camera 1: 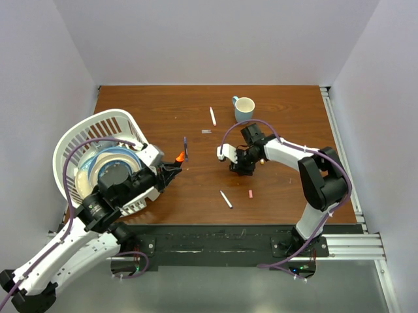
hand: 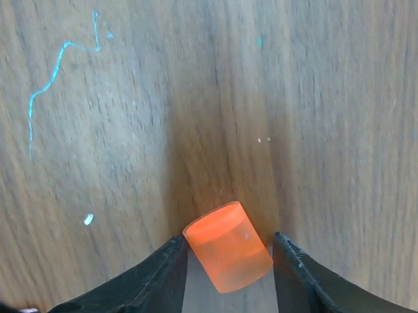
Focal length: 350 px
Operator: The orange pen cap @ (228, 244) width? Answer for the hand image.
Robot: About 2.6 cm across.
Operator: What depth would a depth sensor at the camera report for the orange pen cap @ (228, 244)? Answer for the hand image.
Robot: 14.4 cm, roughly.
